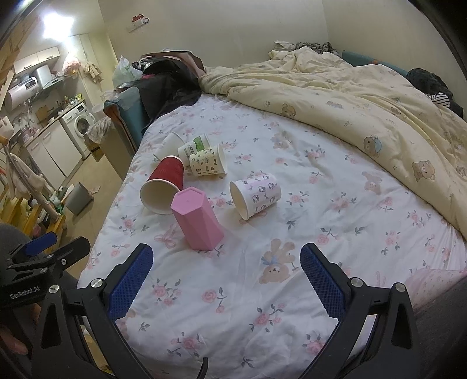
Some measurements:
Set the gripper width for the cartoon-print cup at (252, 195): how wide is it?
The cartoon-print cup at (252, 195): about 5.6 cm.
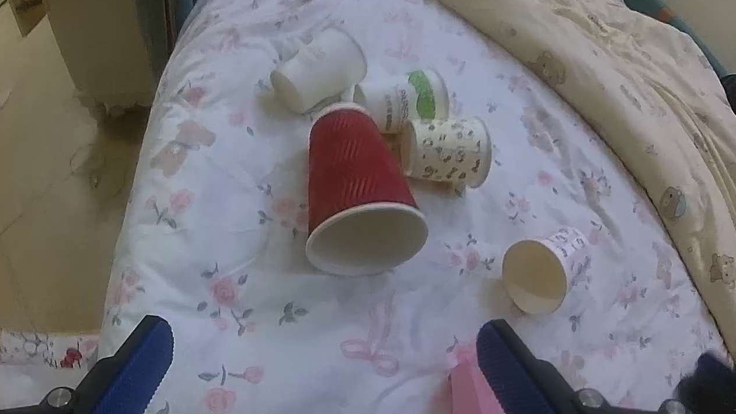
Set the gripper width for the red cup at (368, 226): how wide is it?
The red cup at (368, 226): about 7.3 cm.
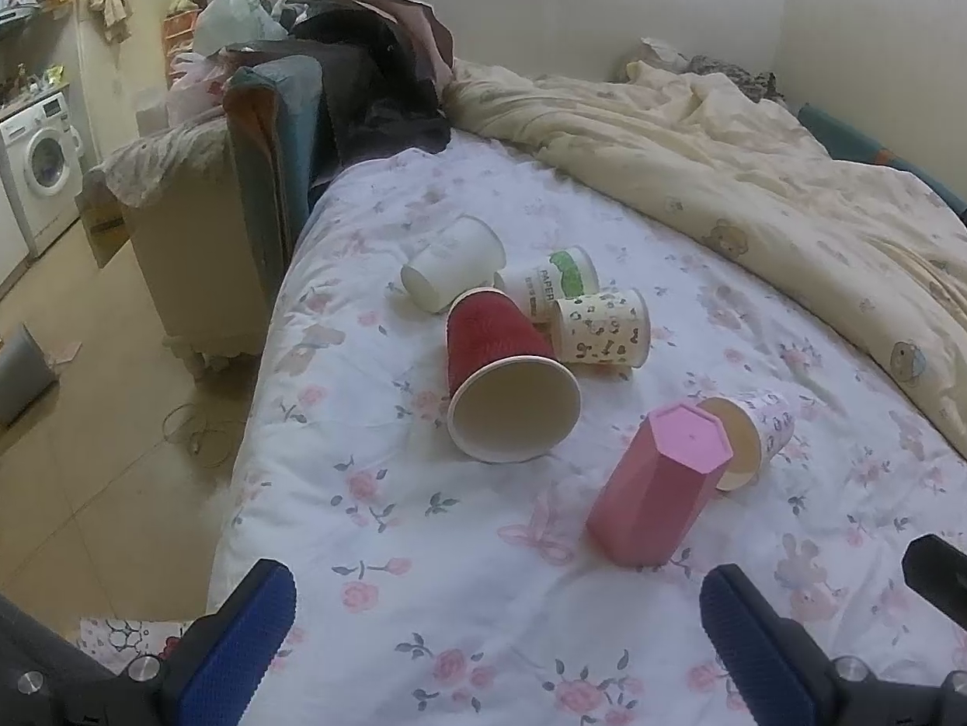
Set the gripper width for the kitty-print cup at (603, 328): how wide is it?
The kitty-print cup at (603, 328): about 8.1 cm.
